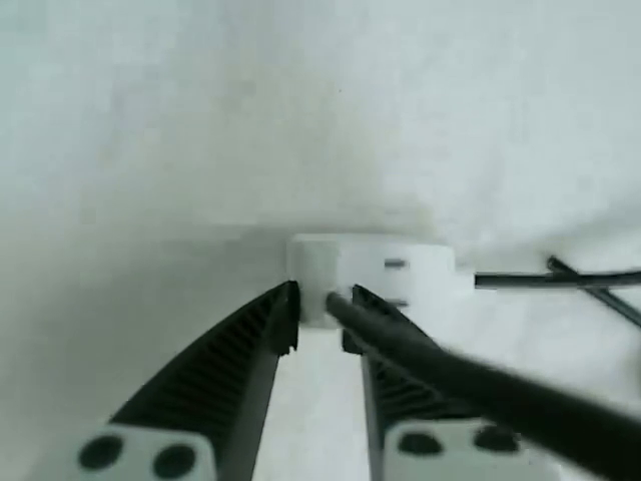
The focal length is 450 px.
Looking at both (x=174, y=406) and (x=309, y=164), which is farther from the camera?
(x=309, y=164)

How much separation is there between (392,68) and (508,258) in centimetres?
7.6

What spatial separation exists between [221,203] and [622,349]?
5.79 inches

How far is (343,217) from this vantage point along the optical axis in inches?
5.99

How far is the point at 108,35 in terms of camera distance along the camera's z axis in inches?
5.86

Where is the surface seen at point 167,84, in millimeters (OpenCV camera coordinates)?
(-48, -49, 150)

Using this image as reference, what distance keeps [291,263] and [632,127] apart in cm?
13.0

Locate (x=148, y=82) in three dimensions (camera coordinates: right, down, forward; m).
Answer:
(-0.054, -0.049, 0.149)

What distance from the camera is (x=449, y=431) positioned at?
0.251 feet

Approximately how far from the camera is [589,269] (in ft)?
0.52

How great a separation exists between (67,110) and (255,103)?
6.0 cm

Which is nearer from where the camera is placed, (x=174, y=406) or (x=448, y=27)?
(x=174, y=406)

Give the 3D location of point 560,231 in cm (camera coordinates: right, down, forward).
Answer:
(8.5, -0.1, 15.8)

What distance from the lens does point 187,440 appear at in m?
0.07

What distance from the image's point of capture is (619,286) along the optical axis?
15.3cm

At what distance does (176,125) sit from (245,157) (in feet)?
0.08

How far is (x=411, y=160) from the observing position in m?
0.15

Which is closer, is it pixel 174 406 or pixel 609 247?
pixel 174 406

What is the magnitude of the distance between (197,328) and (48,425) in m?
0.05

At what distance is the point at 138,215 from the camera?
0.15 metres

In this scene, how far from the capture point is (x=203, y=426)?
82 millimetres
